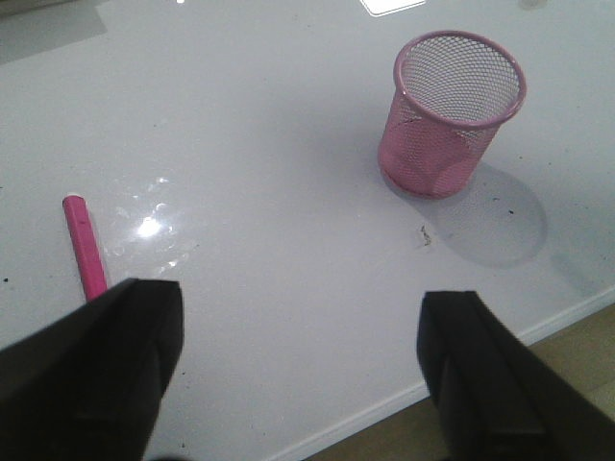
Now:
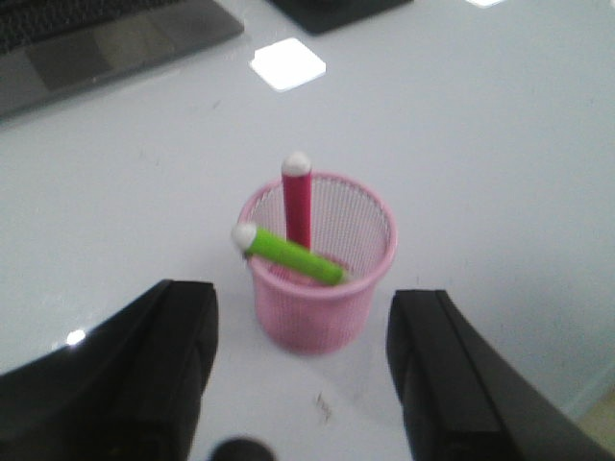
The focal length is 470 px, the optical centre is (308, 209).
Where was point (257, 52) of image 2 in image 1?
out of view
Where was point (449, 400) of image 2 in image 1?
on the gripper
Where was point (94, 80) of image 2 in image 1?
out of view
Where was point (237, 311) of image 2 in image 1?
[361, 156]
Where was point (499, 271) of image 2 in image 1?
[595, 166]
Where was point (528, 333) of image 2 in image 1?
[611, 218]
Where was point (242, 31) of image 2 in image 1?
out of view
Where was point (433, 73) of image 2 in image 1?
out of view
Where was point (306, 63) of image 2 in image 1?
out of view
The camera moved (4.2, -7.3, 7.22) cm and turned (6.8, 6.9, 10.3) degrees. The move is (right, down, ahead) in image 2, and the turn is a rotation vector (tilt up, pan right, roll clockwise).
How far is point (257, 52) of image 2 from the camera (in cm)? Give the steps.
Match in image 1: out of view, so can't triangulate
Estimated depth ≈ 51.9 cm
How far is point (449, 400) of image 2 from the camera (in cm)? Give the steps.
Match in image 1: it moves with the camera, so can't triangulate
Estimated depth ≈ 7.9 cm
